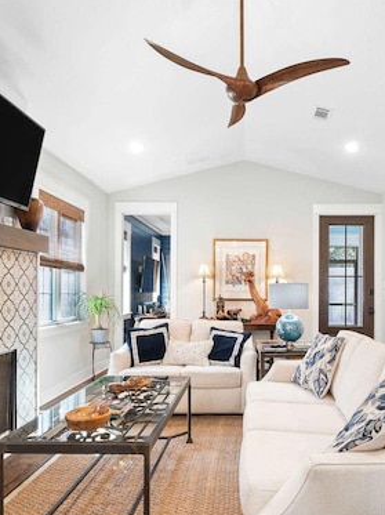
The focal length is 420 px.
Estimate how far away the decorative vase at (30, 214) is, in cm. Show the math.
Endpoints: (33, 197), (33, 232)
Actual span ≈ 26.5 cm
Span in pixels = 232 − 197 = 35 px
Distance = focal length × actual span ÷ span in pixels = 420 × 26.5 ÷ 35 = 318.0 cm
